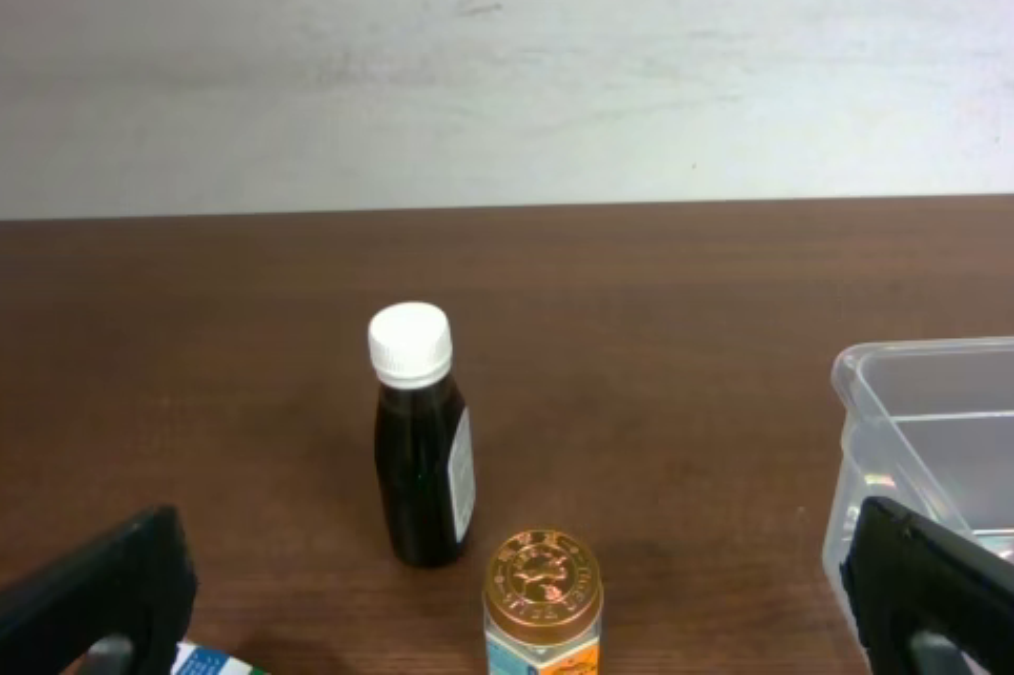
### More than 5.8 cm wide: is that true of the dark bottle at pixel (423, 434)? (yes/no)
no

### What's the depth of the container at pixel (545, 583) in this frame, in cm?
Roughly 22.6 cm from the viewpoint.

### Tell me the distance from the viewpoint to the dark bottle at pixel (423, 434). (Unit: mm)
258 mm from the camera.

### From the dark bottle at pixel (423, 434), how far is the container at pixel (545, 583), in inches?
Roughly 2.8 in.

